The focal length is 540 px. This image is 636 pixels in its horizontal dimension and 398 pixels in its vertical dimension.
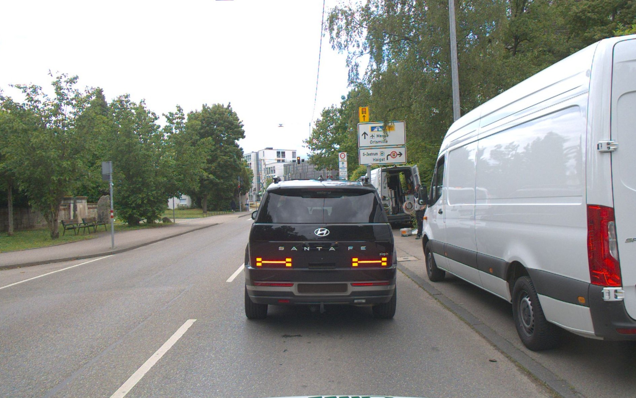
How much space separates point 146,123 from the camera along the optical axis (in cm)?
3349

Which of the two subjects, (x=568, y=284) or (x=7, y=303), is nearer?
(x=568, y=284)

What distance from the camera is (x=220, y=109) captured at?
60.0 metres

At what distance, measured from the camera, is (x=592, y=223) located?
4101 mm

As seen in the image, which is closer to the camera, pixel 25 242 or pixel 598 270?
pixel 598 270

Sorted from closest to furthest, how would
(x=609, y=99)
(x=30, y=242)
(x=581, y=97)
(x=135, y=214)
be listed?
(x=609, y=99) < (x=581, y=97) < (x=30, y=242) < (x=135, y=214)

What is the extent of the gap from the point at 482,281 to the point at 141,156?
2776 centimetres

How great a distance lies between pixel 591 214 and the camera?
4136mm

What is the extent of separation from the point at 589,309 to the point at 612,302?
33 centimetres

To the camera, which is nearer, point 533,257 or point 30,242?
point 533,257

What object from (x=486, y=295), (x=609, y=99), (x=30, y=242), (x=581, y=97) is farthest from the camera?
(x=30, y=242)

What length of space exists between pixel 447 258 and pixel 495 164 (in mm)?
2719

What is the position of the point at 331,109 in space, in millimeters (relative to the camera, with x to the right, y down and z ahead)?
(1510, -9987, 63068)

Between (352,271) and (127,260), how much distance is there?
11467 mm

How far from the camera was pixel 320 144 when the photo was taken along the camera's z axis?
2508 inches

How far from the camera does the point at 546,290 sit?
4.94 meters

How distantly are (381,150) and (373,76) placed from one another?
4.00 metres

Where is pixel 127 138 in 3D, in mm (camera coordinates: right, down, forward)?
(-11093, -3319, 31575)

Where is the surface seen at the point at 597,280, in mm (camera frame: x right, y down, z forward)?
(2114, 583, 4086)

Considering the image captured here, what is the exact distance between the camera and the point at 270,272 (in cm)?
603

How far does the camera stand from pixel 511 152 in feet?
18.8

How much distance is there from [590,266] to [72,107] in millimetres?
21490

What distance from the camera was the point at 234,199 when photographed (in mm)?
72265
